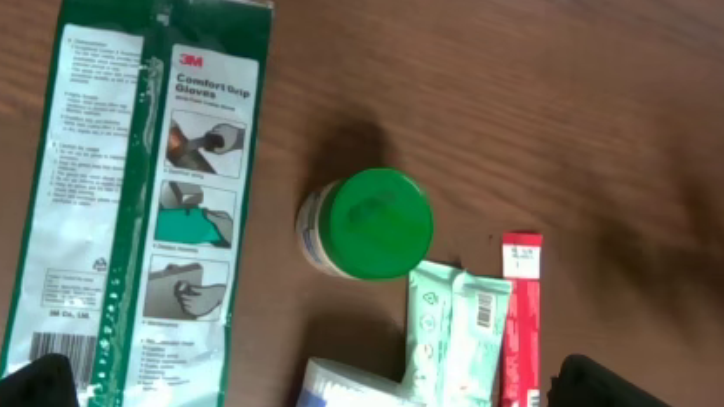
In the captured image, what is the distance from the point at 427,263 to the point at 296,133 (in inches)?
5.39

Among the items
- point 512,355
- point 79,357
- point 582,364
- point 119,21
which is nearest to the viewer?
point 582,364

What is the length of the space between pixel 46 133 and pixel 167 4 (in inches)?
4.67

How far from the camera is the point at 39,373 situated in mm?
81

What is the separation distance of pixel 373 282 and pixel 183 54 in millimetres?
209

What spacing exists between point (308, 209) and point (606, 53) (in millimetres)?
315

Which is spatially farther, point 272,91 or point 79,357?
point 272,91

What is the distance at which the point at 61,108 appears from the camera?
34.4cm

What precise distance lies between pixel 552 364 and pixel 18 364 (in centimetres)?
38.2

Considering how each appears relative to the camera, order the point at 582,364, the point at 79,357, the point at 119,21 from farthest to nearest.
1. the point at 119,21
2. the point at 79,357
3. the point at 582,364

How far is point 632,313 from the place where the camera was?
0.494 meters

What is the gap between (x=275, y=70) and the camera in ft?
1.329

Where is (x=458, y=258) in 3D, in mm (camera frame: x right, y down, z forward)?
(73, 42, 443)

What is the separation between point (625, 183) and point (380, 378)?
10.83 inches

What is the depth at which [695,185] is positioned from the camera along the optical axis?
0.531 metres

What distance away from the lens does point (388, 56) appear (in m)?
0.438

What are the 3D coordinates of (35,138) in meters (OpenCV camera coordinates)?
(-0.210, -0.042, 0.345)

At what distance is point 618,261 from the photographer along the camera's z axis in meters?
0.494

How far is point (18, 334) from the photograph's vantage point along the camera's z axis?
0.322 metres

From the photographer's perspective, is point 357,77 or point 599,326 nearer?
point 357,77

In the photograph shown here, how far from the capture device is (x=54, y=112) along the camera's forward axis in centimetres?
34.3

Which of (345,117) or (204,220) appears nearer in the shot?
(204,220)

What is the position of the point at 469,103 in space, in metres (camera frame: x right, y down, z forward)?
(0.084, -0.080, 0.459)
